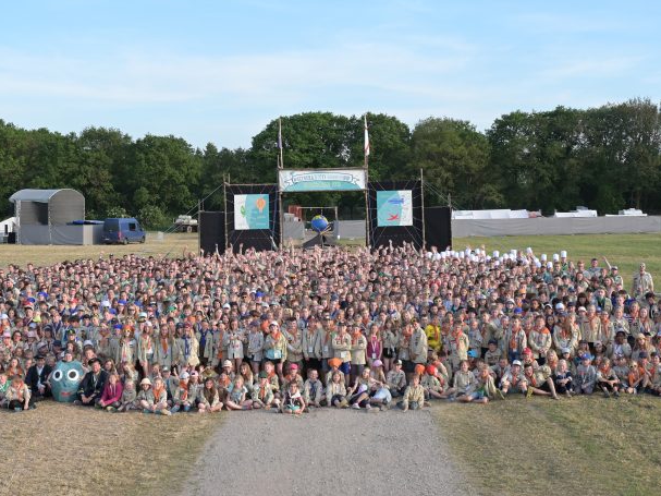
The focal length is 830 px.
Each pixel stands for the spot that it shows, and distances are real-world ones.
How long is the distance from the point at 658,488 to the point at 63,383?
9.73 metres

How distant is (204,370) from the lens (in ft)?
50.8

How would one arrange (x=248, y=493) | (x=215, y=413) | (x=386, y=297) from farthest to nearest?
(x=386, y=297) > (x=215, y=413) > (x=248, y=493)

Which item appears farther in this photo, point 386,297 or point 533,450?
point 386,297

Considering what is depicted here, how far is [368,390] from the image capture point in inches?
563

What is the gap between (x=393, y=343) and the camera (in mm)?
15709

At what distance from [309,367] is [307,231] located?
4717cm

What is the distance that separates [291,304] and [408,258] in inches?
404

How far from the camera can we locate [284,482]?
1030 centimetres

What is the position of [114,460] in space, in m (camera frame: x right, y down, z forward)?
(-2.93, 2.88, 11.29)

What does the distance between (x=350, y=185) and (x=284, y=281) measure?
14.1m

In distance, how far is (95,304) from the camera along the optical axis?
19.5 meters

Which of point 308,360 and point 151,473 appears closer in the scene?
point 151,473

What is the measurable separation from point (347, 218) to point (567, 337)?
208 ft

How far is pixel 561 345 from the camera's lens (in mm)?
15602

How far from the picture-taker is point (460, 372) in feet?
49.2

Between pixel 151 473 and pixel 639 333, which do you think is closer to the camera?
pixel 151 473

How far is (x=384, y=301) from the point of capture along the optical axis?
18395 mm

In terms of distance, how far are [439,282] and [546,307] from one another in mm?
3908

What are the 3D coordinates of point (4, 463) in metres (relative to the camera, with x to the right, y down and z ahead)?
(-4.36, 2.88, 11.04)

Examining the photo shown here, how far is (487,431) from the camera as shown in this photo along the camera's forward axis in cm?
1270

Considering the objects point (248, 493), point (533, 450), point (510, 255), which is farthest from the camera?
point (510, 255)

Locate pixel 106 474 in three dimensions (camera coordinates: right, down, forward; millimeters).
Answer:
(-2886, 2907, 10673)
